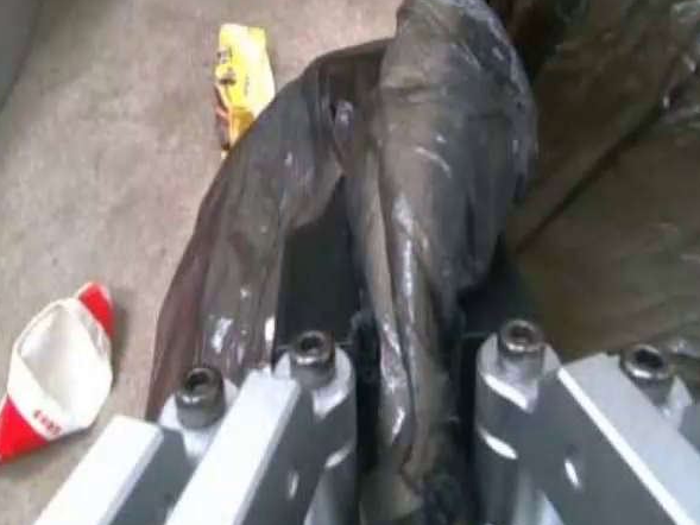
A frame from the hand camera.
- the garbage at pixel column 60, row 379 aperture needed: 8.2 cm
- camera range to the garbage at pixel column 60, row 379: 51.2 cm
